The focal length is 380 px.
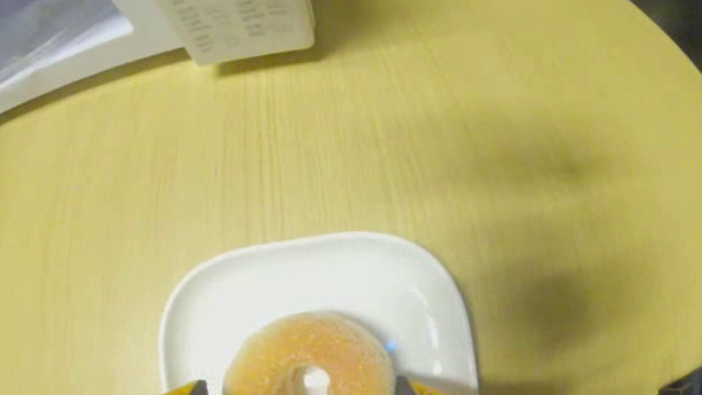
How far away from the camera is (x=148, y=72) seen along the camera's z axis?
24.2 cm

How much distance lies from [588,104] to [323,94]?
18.9 cm

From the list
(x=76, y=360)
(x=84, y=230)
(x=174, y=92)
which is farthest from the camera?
(x=174, y=92)

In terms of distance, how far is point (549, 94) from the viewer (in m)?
0.218

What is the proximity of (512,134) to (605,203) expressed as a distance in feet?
0.249

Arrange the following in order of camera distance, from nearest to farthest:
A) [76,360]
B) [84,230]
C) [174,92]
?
[76,360] → [84,230] → [174,92]

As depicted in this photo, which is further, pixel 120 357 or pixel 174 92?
pixel 174 92

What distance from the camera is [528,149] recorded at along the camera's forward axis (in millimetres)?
199

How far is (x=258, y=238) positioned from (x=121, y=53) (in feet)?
0.656

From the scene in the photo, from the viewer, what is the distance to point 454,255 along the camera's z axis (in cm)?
17.4

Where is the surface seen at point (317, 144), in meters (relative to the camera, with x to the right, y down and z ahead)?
(-0.018, -0.034, 0.204)

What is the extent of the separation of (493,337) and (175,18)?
10.31 inches

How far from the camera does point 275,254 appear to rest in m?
0.171

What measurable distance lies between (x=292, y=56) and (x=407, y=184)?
132 millimetres

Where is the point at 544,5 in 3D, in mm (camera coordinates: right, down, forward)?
(195, -215, 268)

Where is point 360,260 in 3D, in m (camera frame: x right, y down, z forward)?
(0.005, 0.033, 0.168)

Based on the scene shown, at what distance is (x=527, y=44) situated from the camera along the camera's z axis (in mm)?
240

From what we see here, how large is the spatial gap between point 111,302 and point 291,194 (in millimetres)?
127

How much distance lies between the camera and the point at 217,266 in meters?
0.169

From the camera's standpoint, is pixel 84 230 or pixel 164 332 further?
pixel 84 230

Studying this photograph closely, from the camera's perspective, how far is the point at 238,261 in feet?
0.558

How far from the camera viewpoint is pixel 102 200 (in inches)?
7.66
